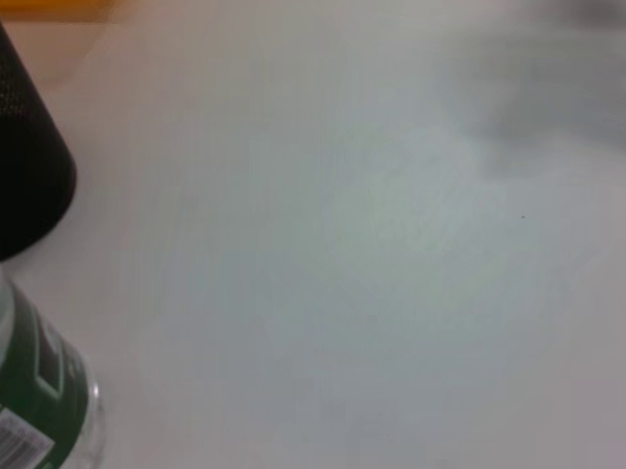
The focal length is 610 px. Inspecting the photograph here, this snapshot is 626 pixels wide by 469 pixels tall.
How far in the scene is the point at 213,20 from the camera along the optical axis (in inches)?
13.17

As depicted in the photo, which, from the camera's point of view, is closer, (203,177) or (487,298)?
(487,298)

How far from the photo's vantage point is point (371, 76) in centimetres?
30.8

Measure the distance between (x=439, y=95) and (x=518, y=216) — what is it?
7.7cm

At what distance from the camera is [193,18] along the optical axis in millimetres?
336

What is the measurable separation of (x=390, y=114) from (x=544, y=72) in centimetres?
8.2

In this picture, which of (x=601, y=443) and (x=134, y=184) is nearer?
(x=601, y=443)

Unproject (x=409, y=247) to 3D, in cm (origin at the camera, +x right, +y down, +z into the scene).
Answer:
(4.0, 0.5, 25.2)

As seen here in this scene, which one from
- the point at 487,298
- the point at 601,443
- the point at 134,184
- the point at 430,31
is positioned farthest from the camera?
the point at 430,31

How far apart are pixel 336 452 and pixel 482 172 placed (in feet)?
0.45

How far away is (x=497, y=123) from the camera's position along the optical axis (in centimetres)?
28.8

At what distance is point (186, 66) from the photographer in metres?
0.32

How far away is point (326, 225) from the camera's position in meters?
0.26

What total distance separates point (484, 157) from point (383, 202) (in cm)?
5.2

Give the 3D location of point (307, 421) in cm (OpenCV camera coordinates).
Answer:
(-0.2, 6.5, 21.3)

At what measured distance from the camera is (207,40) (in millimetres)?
326

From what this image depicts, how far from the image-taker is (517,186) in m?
0.27

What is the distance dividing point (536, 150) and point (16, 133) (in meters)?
0.21

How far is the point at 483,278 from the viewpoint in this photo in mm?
243

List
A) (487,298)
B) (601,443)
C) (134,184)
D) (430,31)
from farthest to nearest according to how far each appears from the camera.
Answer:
(430,31)
(134,184)
(487,298)
(601,443)

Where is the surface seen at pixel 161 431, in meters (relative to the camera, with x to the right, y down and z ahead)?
(-0.053, 0.068, 0.212)

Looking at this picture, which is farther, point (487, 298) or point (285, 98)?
point (285, 98)

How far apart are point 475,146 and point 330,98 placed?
73mm
